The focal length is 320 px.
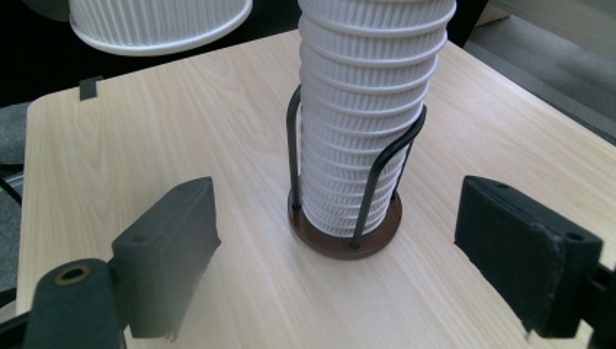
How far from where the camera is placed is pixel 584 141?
36.4 cm

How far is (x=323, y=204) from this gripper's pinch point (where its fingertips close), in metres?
0.136

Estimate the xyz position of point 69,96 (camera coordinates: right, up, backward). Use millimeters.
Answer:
(-319, 105, -420)

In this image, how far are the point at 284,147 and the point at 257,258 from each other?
0.133 metres

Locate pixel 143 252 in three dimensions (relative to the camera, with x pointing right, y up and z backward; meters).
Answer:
(-0.033, -0.015, -0.063)

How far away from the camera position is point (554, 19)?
4.328 ft

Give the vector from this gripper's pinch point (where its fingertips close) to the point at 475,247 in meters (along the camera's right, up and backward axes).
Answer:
(0.039, -0.012, 0.024)

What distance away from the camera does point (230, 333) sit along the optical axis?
9.31 inches

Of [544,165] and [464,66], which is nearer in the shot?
[544,165]

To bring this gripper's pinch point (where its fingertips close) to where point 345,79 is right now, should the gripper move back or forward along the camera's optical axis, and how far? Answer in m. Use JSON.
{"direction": "forward", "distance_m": 0.048}

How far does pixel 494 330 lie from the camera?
9.36 inches

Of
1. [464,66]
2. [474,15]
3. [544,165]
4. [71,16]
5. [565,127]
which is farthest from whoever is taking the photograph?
[474,15]

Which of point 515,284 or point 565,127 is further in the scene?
point 565,127

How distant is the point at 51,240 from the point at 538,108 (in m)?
0.561

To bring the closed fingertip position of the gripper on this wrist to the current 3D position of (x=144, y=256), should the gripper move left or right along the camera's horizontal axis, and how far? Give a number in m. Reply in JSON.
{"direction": "left", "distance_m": 0.042}

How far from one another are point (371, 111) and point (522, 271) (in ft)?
0.369

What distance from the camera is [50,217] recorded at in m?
0.300

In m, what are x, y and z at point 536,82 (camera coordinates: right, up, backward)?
(1.107, 0.447, -1.504)

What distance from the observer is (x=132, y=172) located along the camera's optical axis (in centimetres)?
33.5

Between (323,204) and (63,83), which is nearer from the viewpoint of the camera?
(323,204)

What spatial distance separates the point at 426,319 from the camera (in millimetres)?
243

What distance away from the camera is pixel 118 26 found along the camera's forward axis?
4.38 inches

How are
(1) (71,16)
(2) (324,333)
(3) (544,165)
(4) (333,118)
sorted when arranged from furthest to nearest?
(3) (544,165)
(2) (324,333)
(4) (333,118)
(1) (71,16)

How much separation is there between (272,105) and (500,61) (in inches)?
65.92

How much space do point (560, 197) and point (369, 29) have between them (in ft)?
0.987

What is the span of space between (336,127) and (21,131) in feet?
5.489

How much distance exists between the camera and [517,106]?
404 millimetres
